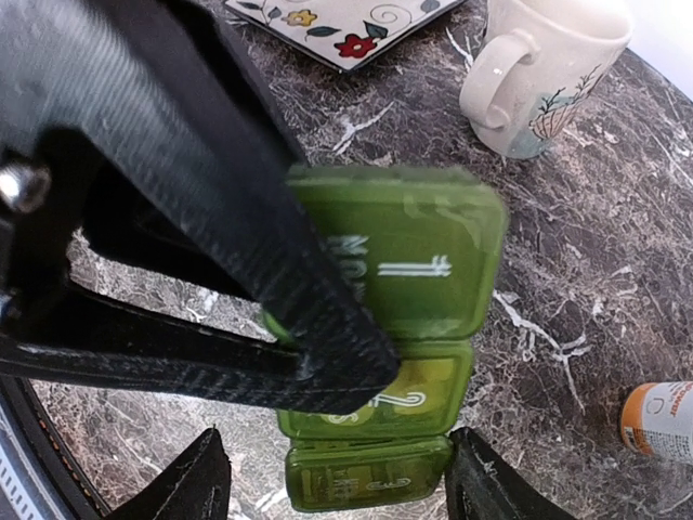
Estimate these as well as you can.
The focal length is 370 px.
[request] If the goal is to get the cream mug nearer the photo's vertical midline, should I tap its right or left side?
(A) left (B) right
[reply] B
[request] In a 1x2 grid whose cells are indexed by increasing x, which cell contains the cream mug, column 1 or column 0?
(A) column 1 (B) column 0
[reply] A
